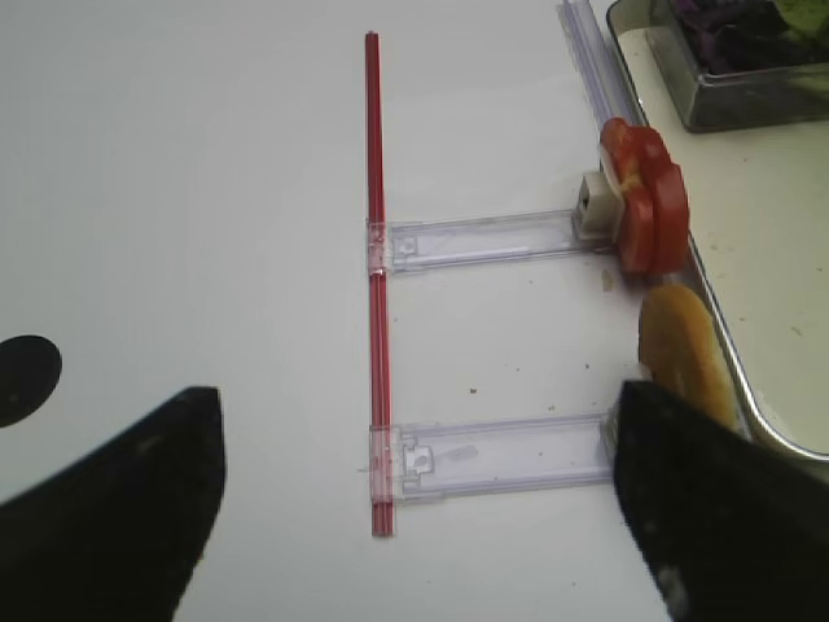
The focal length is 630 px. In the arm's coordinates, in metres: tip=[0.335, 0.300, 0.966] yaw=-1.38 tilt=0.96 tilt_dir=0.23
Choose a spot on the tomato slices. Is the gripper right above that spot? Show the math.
Tomato slices: at (644, 195)
Spot straight below the gripper: (442, 587)
Gap right in the picture ≈ 0.110 m
Gap up in the picture ≈ 0.168 m
Picture right, in the arm's axes = (cos(yaw), sin(yaw)) = (cos(-1.38), sin(-1.38)) = (0.190, -0.982)
Picture up, in the arm's axes = (-sin(yaw), cos(yaw)) = (0.982, 0.190)
Move = gap right * picture right + gap up * picture up = 0.110 * (0.190, -0.982) + 0.168 * (0.982, 0.190) = (0.186, -0.076) m
Goal = tip + move = (0.335, 0.300) + (0.186, -0.076) = (0.521, 0.224) m
Distance to move = sqrt(0.186^2 + (-0.076)^2) = 0.201 m
Lined up (within 0.02 m)? 0.201 >= 0.02, so no
